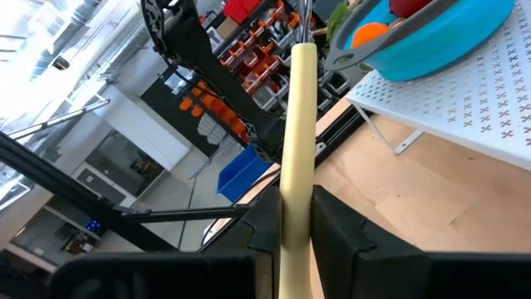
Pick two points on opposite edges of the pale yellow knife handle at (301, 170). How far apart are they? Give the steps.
True span: about 1.2 cm
Endpoints: (282, 170), (313, 171)
Span in pixels = sqrt((313 - 282)^2 + (171 - 170)^2) = 31 px
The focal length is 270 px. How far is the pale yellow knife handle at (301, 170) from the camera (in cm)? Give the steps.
Depth = focal length * true span / span in pixels = 270 * 1.2 / 31 = 10.5 cm
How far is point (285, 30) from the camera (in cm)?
198.6
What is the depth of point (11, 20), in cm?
296.2
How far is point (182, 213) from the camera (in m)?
0.592
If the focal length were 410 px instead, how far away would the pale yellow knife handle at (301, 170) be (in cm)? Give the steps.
Depth = focal length * true span / span in pixels = 410 * 1.2 / 31 = 15.9 cm
